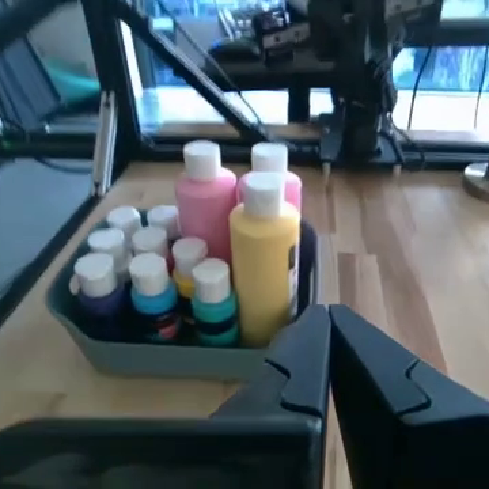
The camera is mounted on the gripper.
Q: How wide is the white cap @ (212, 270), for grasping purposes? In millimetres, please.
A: About 24 mm
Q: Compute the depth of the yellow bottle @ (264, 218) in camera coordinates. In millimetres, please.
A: About 294 mm
